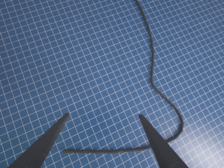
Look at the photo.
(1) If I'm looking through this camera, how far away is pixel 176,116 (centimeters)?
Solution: 24 centimeters.
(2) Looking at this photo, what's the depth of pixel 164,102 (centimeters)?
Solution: 24 centimeters.
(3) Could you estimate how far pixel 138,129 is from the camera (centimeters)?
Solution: 23 centimeters.
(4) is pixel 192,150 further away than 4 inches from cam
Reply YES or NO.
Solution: YES.
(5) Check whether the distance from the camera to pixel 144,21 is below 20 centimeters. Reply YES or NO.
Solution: NO.
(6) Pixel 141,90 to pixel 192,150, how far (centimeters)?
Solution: 16 centimeters.
